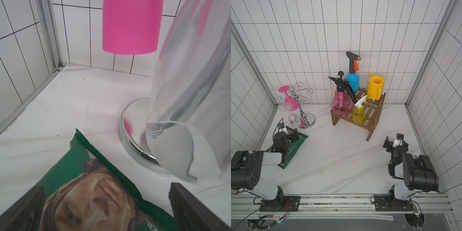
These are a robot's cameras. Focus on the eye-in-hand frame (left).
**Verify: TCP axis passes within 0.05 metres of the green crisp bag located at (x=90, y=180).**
yes

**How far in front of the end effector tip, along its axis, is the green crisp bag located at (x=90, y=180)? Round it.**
3 centimetres

